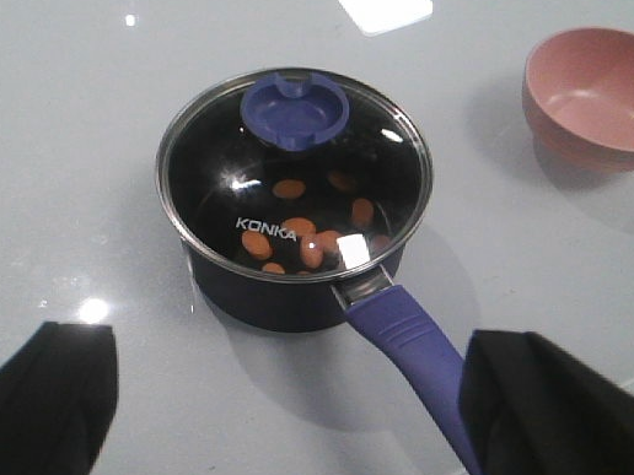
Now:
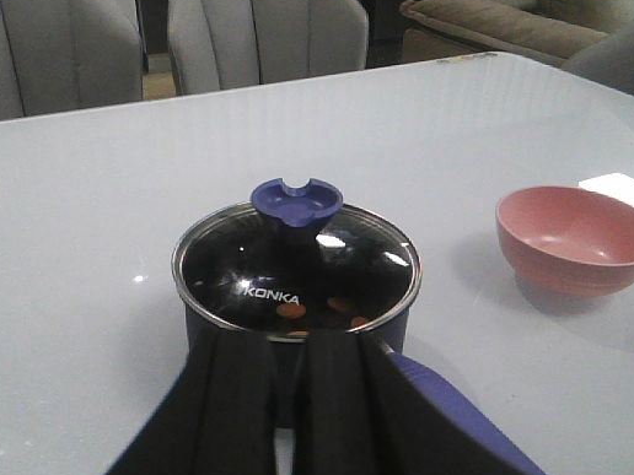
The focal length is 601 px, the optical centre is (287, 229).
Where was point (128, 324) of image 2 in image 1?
[117, 203]
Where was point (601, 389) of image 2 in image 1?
[601, 281]
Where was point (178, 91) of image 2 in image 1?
out of view
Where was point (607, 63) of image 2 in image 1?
out of view
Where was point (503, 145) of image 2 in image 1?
out of view
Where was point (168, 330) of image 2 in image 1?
[160, 211]
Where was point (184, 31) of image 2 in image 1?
out of view
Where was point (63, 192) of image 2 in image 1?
[24, 13]
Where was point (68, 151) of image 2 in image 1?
out of view
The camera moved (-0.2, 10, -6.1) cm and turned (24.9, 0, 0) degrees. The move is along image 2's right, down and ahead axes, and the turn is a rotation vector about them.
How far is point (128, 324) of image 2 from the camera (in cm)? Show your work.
In image 1: (117, 203)
Lens distortion: small
Corrected for the turn = (117, 203) rotated by (-24.9, 0, 0) degrees = (103, 477)
Disparity in y = 477 - 324 = 153 px
Pixels from centre = 477 - 229 = 248 px
Depth = (focal length * move down - pixels from centre * move ahead) / disparity = (601 * 10 - 248 * (-6.1)) / 153 = (6010 - (-1512.8)) / 153 = 7522.8 / 153 = 49.2 cm
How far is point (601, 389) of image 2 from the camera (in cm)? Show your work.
In image 1: (601, 281)
Lens distortion: small
Corrected for the turn = (601, 281) rotated by (-24.9, 0, 0) degrees = (648, 574)
Disparity in y = 574 - 389 = 185 px
Pixels from centre = 574 - 229 = 345 px
Depth = (focal length * move down - pixels from centre * move ahead) / disparity = (601 * 10 - 345 * (-6.1)) / 185 = (6010 - (-2104.5)) / 185 = 8114.5 / 185 = 43.9 cm
